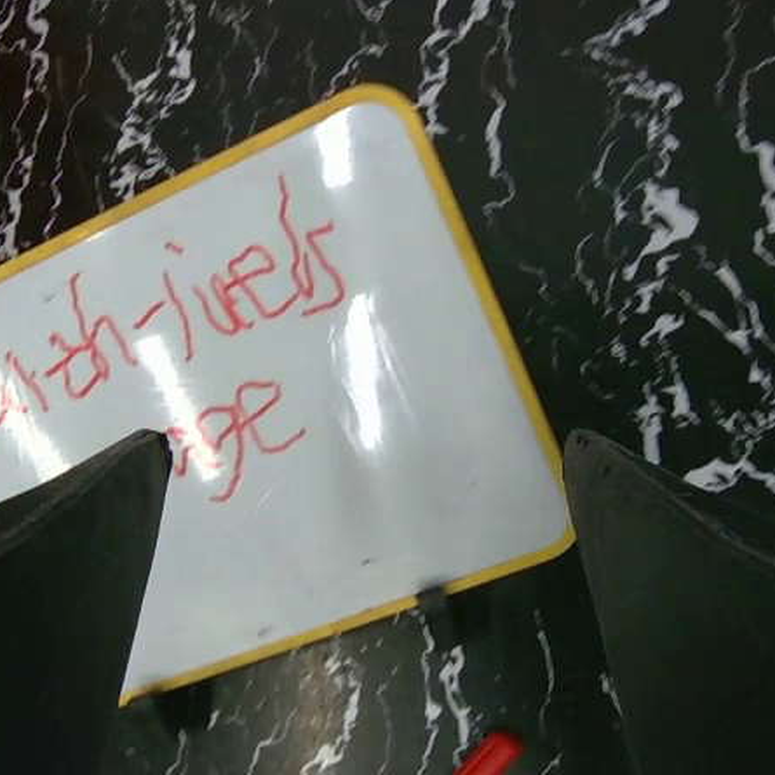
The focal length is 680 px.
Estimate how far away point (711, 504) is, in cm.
10.0
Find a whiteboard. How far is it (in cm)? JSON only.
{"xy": [286, 309], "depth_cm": 27.7}
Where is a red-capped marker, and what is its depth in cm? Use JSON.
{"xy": [511, 748], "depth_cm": 29.6}
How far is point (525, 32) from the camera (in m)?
0.427
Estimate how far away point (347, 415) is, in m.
0.288
